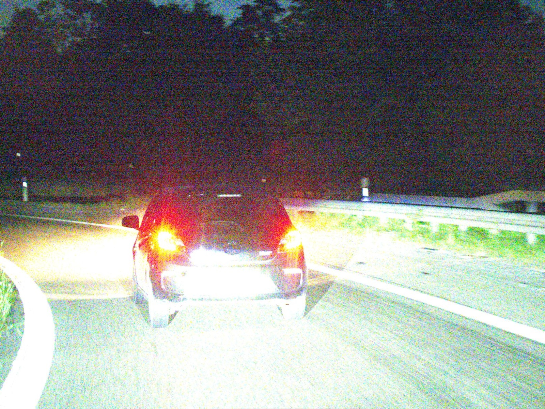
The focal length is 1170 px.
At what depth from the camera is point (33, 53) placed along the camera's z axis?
6359 centimetres

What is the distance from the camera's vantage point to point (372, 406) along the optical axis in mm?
8549

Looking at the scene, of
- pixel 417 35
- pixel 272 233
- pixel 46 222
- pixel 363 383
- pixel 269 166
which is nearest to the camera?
pixel 363 383

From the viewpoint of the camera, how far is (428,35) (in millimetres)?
30955

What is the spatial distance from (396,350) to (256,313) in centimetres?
142

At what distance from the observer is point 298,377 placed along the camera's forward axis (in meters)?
9.82

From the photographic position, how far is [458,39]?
33.5 meters

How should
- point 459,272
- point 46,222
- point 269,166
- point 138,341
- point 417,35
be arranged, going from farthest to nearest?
point 269,166 → point 46,222 → point 417,35 → point 459,272 → point 138,341

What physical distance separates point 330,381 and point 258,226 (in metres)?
2.54

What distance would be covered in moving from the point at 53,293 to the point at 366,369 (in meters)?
8.31

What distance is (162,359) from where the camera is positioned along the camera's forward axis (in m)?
11.0

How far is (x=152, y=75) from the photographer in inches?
1857

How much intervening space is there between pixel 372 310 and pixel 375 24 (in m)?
17.4

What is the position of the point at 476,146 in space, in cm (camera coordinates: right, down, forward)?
(542, -154, 3102)

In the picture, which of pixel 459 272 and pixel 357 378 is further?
pixel 459 272

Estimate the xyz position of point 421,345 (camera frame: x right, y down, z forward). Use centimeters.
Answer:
(145, 135, 1129)

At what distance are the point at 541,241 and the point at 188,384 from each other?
1128 cm

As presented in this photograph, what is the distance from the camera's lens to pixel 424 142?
33.0 m

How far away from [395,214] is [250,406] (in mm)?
17068

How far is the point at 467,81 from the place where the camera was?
3050 cm

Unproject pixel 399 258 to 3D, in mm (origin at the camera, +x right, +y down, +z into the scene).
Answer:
(2310, 973, 21210)

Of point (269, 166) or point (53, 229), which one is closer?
point (53, 229)

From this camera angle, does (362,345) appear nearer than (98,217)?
Yes
